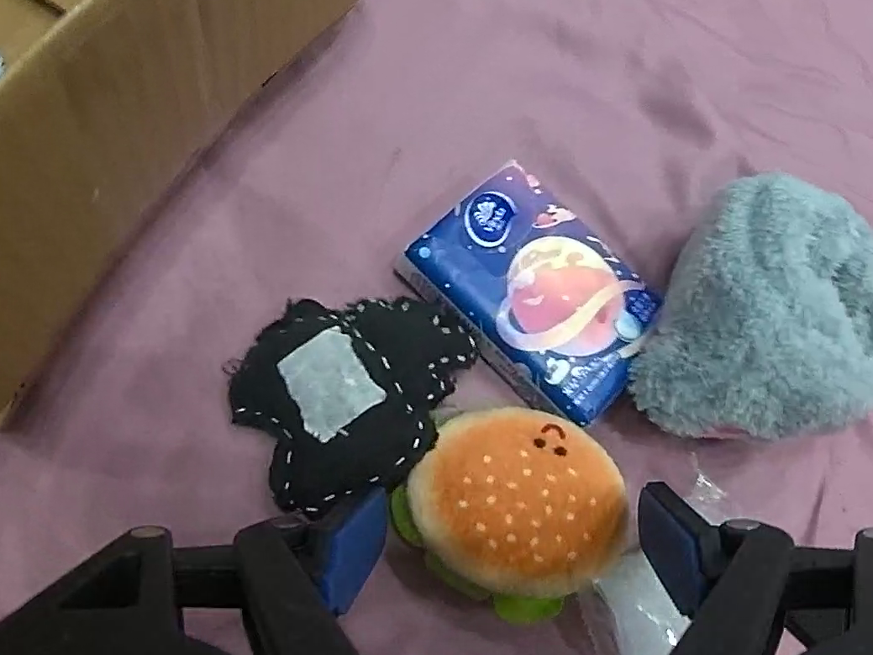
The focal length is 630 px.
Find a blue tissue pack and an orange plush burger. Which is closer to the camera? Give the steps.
Blue tissue pack: pixel (561, 317), depth ≈ 17.0 cm
Orange plush burger: pixel (514, 506), depth ≈ 13.9 cm
Compare the depths: 13.9 < 17.0
Closer: orange plush burger
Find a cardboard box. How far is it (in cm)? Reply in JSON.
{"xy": [118, 2], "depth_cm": 8.2}
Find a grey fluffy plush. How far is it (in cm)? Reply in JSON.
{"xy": [775, 335], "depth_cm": 14.8}
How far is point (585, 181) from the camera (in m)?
0.21
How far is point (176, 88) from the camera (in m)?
0.12
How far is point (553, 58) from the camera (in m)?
0.22
